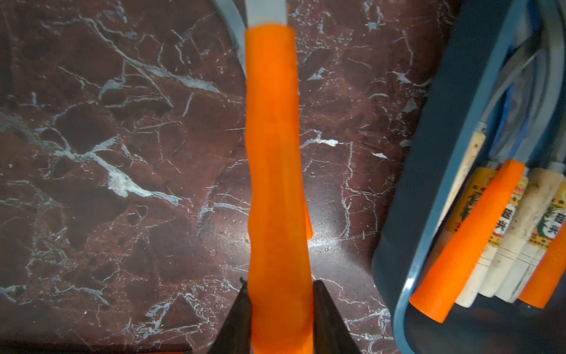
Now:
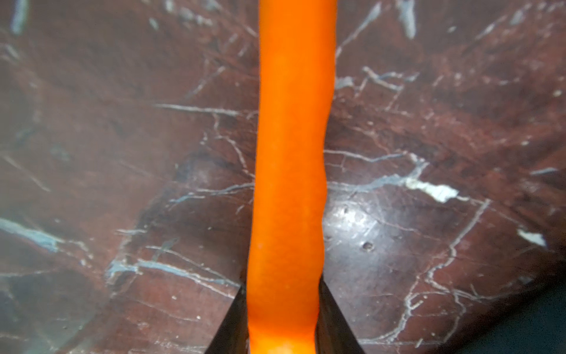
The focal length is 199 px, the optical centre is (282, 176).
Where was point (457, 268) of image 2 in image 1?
[356, 178]
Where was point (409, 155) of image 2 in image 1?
[313, 130]
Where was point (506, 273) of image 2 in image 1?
[380, 177]
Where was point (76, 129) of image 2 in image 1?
[196, 144]
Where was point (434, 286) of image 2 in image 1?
[352, 191]
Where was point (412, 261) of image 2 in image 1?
[335, 178]
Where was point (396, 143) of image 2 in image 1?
[307, 126]
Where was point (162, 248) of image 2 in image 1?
[224, 193]
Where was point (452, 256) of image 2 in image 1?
[351, 171]
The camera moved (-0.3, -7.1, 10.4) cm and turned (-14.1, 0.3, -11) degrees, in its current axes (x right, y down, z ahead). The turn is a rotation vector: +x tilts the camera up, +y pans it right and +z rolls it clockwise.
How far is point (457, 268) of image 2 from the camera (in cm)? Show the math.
Match in image 1: (356, 178)
Lens distortion: small
With the camera's turn undone = (356, 178) rotated by (14.1, -0.3, 11) degrees = (359, 143)
Parallax in y = 143 − 268 = -125 px
Pixels from centre = 143 − 176 = -33 px
Depth = (focal length × move down − pixels from centre × move ahead) ÷ parallax = (199 × (-7.1) − (-33) × 10.4) ÷ (-125) = (-1412.9 − (-343.2)) ÷ (-125) = -1069.7 ÷ (-125) = 8.6 cm
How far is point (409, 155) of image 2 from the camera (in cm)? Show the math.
Match in image 1: (313, 130)
Lens distortion: small
With the camera's turn undone = (313, 130) rotated by (14.1, -0.3, 11) degrees = (329, 82)
Parallax in x = 329 − 409 = -80 px
Pixels from centre = 329 − 282 = 47 px
Depth = (focal length × move right − pixels from centre × move ahead) ÷ parallax = (199 × (-0.3) − 47 × 10.4) ÷ (-80) = (-59.7 − 488.8) ÷ (-80) = -548.5 ÷ (-80) = 6.9 cm
